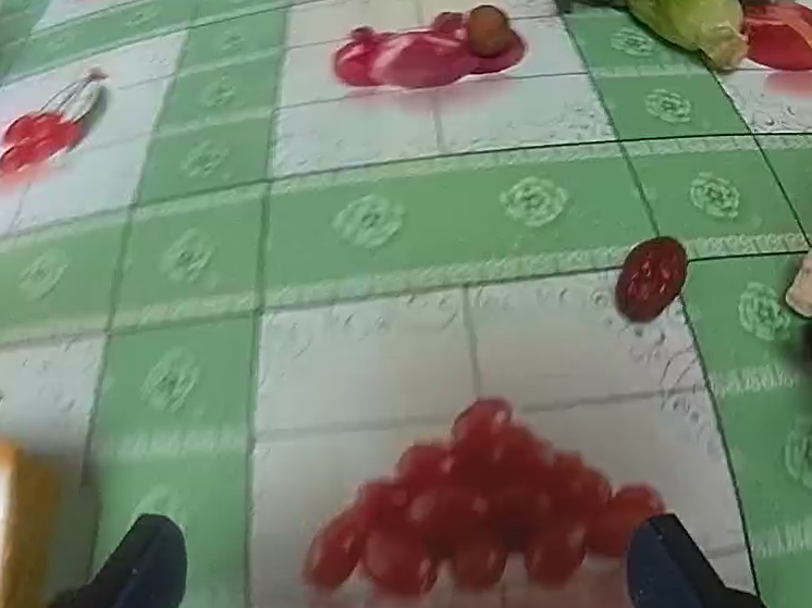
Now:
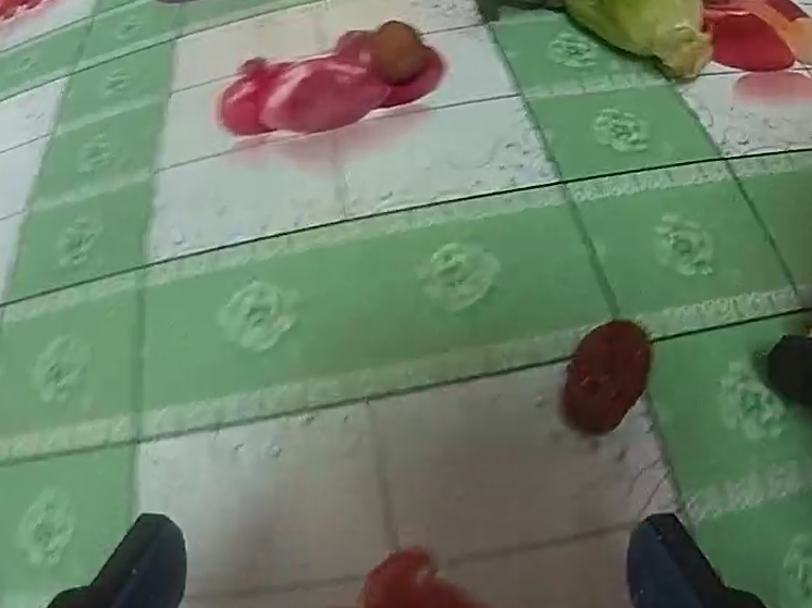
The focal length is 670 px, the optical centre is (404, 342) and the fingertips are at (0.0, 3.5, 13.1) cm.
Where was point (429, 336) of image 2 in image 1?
[510, 244]
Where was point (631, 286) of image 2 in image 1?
[672, 221]
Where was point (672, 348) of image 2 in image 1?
[703, 267]
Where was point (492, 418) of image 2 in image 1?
[559, 306]
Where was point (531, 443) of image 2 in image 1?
[590, 325]
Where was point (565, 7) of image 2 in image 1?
[628, 6]
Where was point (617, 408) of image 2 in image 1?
[658, 305]
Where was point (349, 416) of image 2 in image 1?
[446, 298]
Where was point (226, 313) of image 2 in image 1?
[342, 218]
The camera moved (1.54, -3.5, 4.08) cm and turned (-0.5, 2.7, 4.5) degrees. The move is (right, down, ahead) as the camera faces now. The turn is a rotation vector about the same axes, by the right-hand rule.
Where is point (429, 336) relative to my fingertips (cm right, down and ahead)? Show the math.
In image 1: (510, 244)
Lens distortion: small
Corrected for the turn = (510, 244) rotated by (0.5, -2.7, -4.5) degrees = (470, 232)
Shift in y = 232 - 336 = -104 px
Pixels from centre = 232 - 342 = -110 px
Depth = (focal length × move down - pixels from centre × move ahead) / shift = (670 × (-3.5) - (-110) × 4.08) / (-104) = (-2345 - (-448.8)) / (-104) = -1896.2 / (-104) = 18.2 cm
Right of the camera = (x - centre x) × depth / focal length = (429 - 404) × 18.2 / 670 = 0.7 cm
Down from the camera = (y - centre y) × depth / focal length = (336 - 342) × 18.2 / 670 = -0.2 cm
Offset = (right, down, depth) - fingertips = (0.7, -0.2, 18.2) - (0.0, 3.5, 13.1) = (0.7, -3.7, 5.1) cm
Between the fingers? no
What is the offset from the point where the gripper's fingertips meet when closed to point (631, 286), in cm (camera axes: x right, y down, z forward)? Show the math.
In image 1: (672, 221)
Lens distortion: too large to triangulate
Estimated depth ≈ 17.7 cm
Right of the camera ≈ 6.3 cm
Down from the camera ≈ -1.5 cm
Offset = (right, down, depth) - fingertips = (6.3, -1.5, 17.7) - (0.0, 3.5, 13.1) = (6.3, -5.0, 4.6) cm
Between the fingers? no
